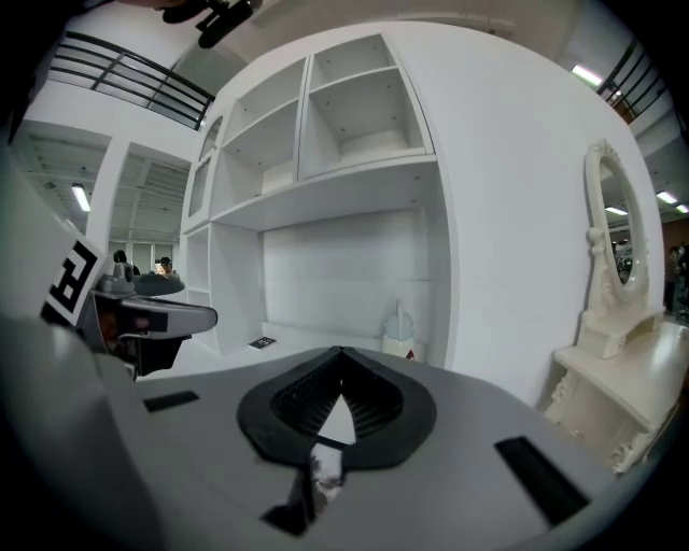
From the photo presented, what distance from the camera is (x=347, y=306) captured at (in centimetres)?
57.1

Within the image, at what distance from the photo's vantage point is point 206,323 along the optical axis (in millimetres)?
127

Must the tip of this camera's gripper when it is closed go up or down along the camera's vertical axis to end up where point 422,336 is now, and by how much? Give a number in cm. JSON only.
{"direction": "down", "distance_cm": 15.8}

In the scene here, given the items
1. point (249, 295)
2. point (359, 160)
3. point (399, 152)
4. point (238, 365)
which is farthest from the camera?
point (249, 295)

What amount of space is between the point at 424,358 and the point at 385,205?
486 millimetres

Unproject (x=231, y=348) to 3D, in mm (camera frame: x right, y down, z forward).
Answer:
(-446, 303, 527)

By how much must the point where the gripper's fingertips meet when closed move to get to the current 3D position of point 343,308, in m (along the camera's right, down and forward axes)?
(0.001, 0.081, 0.469)

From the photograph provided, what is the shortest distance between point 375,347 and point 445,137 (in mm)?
745

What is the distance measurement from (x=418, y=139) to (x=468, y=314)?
1.602ft

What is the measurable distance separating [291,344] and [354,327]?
0.291 m

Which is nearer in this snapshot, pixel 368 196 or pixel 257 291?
pixel 368 196

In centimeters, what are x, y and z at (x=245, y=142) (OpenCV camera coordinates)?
(-38.4, -49.5, 46.9)

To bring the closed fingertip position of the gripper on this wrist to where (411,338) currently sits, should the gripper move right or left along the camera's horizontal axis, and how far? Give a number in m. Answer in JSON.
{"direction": "right", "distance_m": 0.169}

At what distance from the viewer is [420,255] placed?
0.482 meters

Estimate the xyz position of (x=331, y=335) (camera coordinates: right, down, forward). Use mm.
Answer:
(-54, 235, 570)

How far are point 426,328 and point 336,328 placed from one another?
0.317 m

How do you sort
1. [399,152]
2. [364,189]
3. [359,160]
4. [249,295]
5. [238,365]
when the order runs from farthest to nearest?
[249,295] → [238,365] → [364,189] → [359,160] → [399,152]

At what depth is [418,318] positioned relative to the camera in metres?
0.486

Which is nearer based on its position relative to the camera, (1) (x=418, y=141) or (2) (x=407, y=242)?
(1) (x=418, y=141)

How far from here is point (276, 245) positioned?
67.7 centimetres

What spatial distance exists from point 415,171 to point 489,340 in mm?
529

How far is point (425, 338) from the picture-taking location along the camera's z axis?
47.2 centimetres

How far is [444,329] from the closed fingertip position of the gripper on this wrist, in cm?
25.7

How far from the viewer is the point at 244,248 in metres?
0.613

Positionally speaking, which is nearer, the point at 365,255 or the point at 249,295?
the point at 365,255

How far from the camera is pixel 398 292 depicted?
509mm

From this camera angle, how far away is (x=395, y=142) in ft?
1.538
